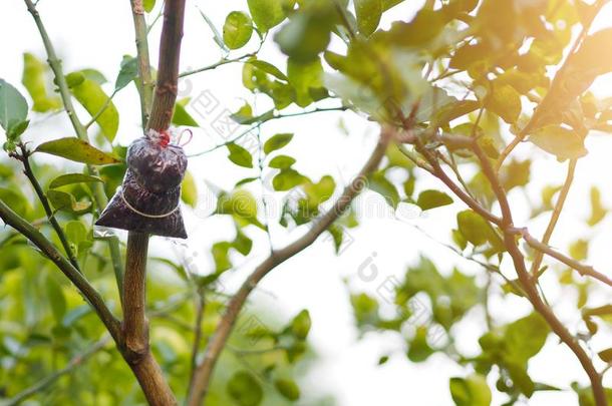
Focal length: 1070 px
The span of the thin twig at pixel x=46, y=206 from edge to edge is 6 mm.
The real-world length of the thin twig at pixel x=46, y=206 comes to approximately 123 mm.
Measured along its longest side, the green leaf at pixel x=76, y=151 is about 74 mm.
The real-world length of the air layering bag at pixel x=149, y=189 comes to approximately 97 mm.
